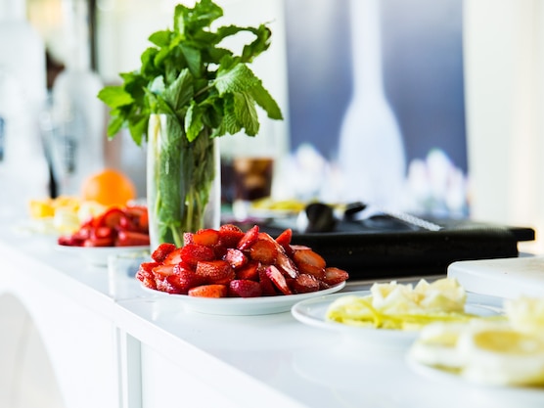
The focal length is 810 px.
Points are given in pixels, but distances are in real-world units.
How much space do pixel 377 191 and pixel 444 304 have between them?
3121mm

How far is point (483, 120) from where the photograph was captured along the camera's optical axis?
2936 millimetres

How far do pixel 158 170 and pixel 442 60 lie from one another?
7.24 feet

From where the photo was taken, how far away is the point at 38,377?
2.01 meters

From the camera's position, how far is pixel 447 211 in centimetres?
324

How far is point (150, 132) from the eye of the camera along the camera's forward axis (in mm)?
1247

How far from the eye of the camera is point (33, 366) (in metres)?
2.01

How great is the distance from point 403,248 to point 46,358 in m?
1.17

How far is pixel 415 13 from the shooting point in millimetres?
3406

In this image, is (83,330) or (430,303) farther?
(83,330)

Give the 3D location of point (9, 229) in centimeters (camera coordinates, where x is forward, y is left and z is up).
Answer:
(214, 69, -7)

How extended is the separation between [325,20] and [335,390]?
3.85 metres

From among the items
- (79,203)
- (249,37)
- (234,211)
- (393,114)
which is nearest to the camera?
(79,203)

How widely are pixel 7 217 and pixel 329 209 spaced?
1382mm

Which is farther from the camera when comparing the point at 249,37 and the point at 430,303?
the point at 249,37

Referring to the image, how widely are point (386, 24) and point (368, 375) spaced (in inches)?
125

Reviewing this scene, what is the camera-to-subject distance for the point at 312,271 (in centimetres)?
94

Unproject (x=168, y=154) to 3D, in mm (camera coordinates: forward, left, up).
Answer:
(1209, 153, 74)

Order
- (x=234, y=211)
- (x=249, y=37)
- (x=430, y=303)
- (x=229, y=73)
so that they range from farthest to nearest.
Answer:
(x=249, y=37) → (x=234, y=211) → (x=229, y=73) → (x=430, y=303)

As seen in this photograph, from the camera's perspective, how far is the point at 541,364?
0.50m

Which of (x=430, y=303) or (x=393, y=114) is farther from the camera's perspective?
(x=393, y=114)

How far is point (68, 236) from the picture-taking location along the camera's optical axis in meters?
1.50

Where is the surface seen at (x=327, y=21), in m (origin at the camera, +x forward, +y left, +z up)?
(4.27, -0.29, 0.96)
